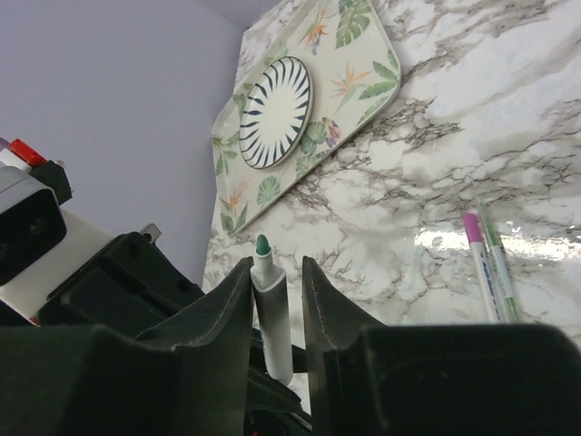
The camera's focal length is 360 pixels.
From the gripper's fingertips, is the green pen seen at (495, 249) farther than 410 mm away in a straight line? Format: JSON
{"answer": false}
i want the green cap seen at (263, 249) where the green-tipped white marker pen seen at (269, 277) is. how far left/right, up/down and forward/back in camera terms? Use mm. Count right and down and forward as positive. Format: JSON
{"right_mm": 2, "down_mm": 10, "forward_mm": 2}
